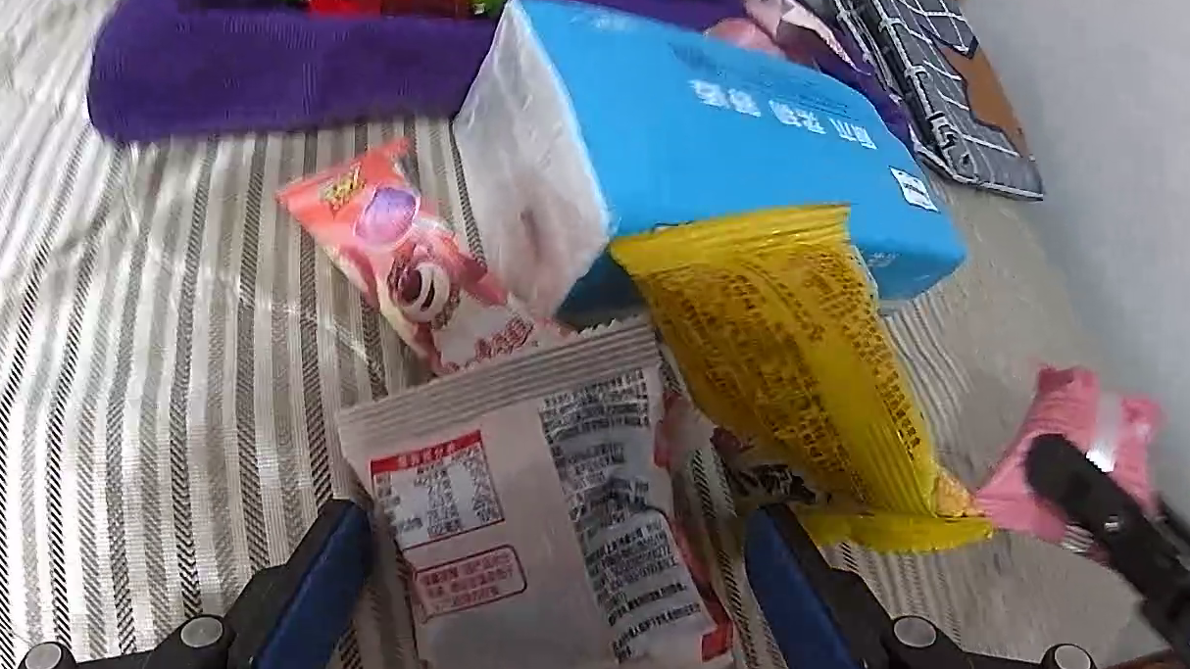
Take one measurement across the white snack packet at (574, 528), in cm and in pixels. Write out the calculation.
Physical span ≈ 5.2 cm
Opposite edges: (407, 580), (672, 499)
Apparent span = √((672 - 407)² + (580 - 499)²) = 277 px
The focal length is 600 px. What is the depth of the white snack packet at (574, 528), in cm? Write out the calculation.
Depth = focal length · physical span / apparent span = 600 · 5.2 / 277 = 11.3 cm
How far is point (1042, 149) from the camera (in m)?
0.489
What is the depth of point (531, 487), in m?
0.108
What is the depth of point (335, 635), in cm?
9.1
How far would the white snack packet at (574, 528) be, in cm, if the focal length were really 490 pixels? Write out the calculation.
Depth = focal length · physical span / apparent span = 490 · 5.2 / 277 = 9.2 cm
